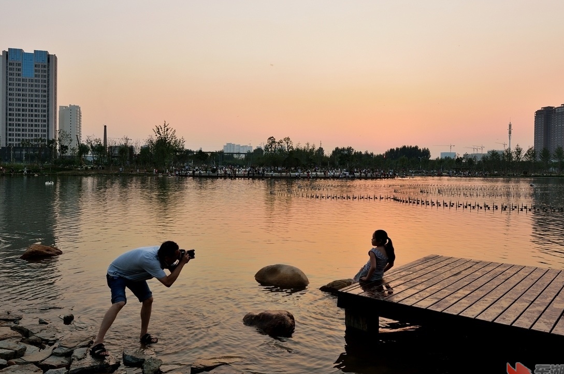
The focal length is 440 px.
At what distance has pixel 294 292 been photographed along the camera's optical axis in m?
11.4

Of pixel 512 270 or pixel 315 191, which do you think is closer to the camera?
pixel 512 270

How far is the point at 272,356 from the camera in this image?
7760 mm

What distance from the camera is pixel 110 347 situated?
7.80 metres

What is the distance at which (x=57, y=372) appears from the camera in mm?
6441

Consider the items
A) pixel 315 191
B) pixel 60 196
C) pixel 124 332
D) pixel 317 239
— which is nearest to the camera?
pixel 124 332

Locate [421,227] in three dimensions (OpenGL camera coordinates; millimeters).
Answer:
(7645, -2232, -24029)

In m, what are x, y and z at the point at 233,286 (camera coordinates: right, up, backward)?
(-1.28, -2.67, -11.81)

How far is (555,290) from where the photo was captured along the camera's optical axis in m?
8.03

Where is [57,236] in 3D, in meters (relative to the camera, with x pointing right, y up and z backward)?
(-9.63, -2.12, -19.08)

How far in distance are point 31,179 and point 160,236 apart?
2237 inches

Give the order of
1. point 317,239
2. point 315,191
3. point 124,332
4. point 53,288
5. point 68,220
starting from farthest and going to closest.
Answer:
1. point 315,191
2. point 68,220
3. point 317,239
4. point 53,288
5. point 124,332

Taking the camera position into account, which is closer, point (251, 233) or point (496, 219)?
point (251, 233)

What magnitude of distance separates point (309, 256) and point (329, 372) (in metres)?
8.67

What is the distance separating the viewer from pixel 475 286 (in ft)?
27.7

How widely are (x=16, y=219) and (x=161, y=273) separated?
67.6 ft

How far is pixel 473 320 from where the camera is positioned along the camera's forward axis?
6602 millimetres

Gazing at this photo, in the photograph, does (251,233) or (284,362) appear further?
(251,233)

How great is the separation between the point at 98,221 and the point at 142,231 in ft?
14.3

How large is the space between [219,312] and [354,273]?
16.5ft

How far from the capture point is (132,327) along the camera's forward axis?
8.81 metres

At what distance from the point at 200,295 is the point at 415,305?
5.75 meters

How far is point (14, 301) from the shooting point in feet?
33.9
